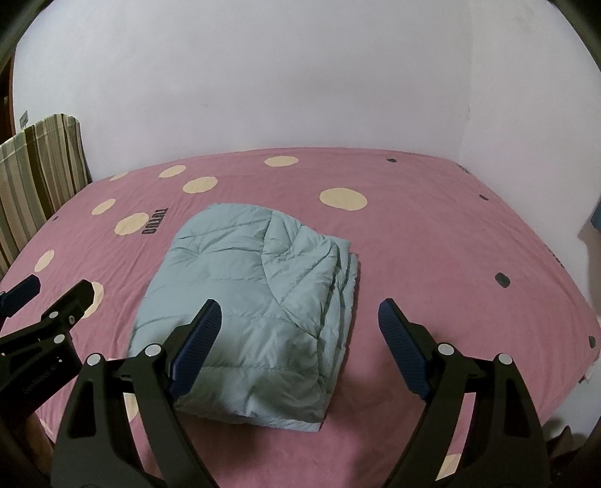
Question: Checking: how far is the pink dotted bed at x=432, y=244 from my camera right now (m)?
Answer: about 0.39 m

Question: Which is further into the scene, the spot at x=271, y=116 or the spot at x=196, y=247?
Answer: the spot at x=271, y=116

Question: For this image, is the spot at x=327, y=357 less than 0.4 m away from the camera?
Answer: yes

